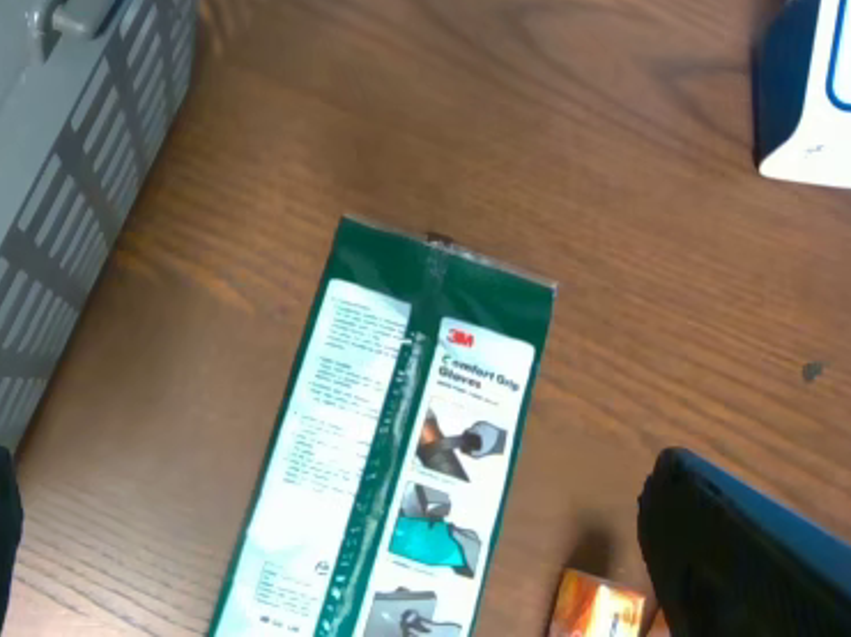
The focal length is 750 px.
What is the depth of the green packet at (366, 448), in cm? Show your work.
Physical span ~ 13.5 cm
Edges: (278, 423), (507, 490)
Span in pixels = sqrt((507 - 278)**2 + (490 - 423)**2) = 239 px
Depth = focal length * physical span / span in pixels = 750 * 13.5 / 239 = 42.4 cm
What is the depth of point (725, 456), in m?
0.45
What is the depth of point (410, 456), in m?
0.42
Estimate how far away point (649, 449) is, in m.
0.44
